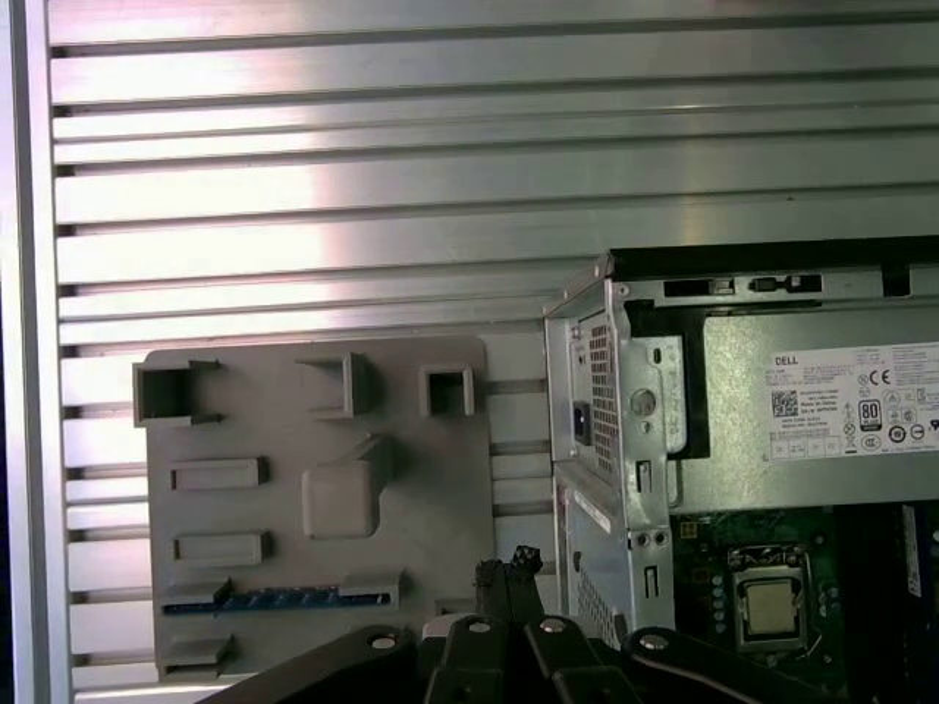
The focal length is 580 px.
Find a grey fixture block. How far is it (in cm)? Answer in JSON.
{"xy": [341, 492], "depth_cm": 23.3}
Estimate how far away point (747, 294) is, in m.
0.216
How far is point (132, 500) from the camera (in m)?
0.374
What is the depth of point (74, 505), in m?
0.374
